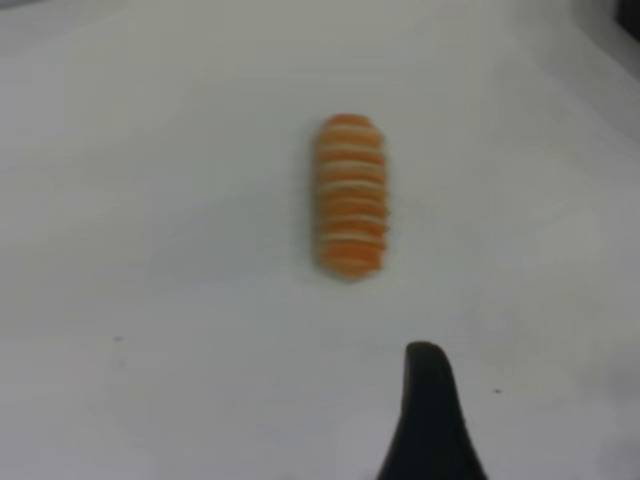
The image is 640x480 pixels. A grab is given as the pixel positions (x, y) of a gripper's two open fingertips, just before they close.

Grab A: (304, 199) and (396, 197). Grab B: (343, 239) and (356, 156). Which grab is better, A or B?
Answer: A

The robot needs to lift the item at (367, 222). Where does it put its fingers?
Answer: [[303, 196], [397, 196]]

